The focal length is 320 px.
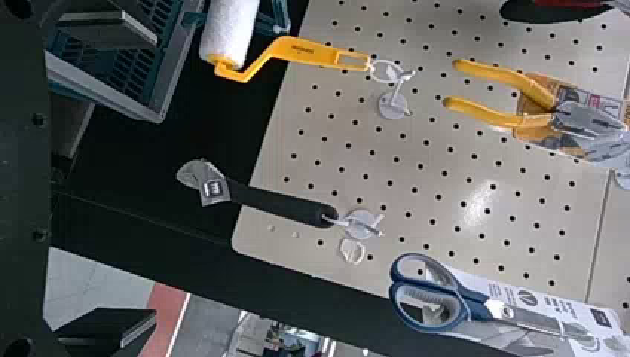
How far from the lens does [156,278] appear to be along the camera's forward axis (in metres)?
0.409

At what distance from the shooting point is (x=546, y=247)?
14.16 inches

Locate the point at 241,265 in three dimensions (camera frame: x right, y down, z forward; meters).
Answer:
(-0.099, 0.111, 0.405)

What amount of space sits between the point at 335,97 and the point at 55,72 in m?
0.259

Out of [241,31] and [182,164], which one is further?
[182,164]

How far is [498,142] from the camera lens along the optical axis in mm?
375

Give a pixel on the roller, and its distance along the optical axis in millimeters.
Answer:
(309, 51), 304 millimeters

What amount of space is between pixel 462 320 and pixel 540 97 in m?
0.208

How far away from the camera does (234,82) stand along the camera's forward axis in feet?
1.413

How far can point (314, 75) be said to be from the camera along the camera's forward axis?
388mm

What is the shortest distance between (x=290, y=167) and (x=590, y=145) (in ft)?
0.959

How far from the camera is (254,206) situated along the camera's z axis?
289 mm

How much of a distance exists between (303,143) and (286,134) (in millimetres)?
24

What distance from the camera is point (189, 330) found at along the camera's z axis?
141.16 inches

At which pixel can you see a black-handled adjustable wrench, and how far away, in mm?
(278,204), 284 mm

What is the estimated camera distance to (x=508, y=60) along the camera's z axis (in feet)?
1.268

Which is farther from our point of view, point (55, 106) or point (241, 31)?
point (55, 106)

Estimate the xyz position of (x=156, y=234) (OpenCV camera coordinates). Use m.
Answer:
(-0.211, 0.074, 0.416)

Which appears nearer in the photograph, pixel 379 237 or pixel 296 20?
pixel 379 237
